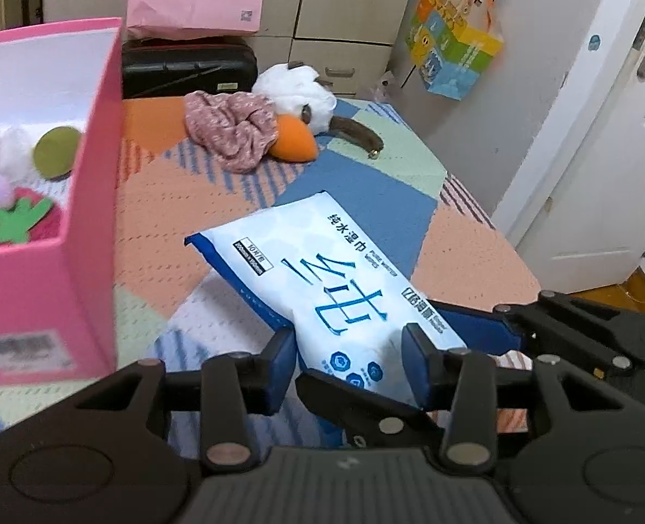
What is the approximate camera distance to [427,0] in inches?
33.71

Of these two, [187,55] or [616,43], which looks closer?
[616,43]

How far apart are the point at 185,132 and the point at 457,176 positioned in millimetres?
811

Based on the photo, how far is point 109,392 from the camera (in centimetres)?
8.5

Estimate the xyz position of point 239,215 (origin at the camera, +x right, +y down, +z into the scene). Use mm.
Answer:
(-65, -36, 315)

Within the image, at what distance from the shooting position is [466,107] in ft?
3.060

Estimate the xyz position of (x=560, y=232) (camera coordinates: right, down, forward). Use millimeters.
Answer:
(652, -75, 990)

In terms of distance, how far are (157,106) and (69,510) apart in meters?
0.435

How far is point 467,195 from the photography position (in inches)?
15.96

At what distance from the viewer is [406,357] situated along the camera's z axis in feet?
0.467

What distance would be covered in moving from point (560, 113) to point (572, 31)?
180 millimetres

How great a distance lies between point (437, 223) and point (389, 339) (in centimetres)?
21.5

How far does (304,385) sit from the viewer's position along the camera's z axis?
0.146 metres

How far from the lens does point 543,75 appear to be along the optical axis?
68.9cm

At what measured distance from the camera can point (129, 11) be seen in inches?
27.78

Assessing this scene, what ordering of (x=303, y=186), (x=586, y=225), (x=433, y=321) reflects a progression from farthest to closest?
(x=586, y=225)
(x=303, y=186)
(x=433, y=321)

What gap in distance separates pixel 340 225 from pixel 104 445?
0.535 ft

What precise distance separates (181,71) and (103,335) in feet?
2.579

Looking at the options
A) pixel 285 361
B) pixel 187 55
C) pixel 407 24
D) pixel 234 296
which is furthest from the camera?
pixel 407 24

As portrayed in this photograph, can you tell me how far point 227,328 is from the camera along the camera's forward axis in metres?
0.246

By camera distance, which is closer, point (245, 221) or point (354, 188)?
point (245, 221)

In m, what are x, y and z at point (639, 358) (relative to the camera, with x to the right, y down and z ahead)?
(0.116, 0.038, 0.115)

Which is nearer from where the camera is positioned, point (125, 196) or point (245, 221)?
point (245, 221)
